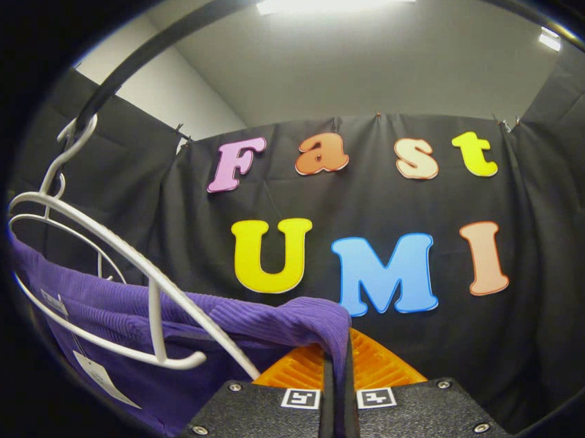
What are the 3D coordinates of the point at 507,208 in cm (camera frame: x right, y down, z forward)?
(79.5, -5.4, 54.4)

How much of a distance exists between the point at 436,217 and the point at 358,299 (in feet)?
1.37

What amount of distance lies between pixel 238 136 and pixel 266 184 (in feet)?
1.33

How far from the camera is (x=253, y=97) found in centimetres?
200.4

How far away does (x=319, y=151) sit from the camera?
89.3cm

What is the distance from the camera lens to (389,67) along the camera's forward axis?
55.43 inches

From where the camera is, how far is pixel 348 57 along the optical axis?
1.40 metres

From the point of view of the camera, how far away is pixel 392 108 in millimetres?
1926

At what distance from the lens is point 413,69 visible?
1349 mm

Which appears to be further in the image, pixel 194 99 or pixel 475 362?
pixel 194 99

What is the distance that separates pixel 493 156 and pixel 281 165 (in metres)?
0.94

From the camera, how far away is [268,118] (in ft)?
7.68

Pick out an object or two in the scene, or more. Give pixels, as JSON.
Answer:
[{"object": "sweater", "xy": [240, 314]}, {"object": "rail", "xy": [128, 66]}]

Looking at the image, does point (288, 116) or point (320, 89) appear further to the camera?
point (288, 116)

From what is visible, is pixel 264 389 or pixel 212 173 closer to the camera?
pixel 264 389

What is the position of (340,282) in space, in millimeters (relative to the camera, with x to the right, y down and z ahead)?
(150, 234, 682)

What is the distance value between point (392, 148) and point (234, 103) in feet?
6.59

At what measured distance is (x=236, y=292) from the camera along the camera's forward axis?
763mm
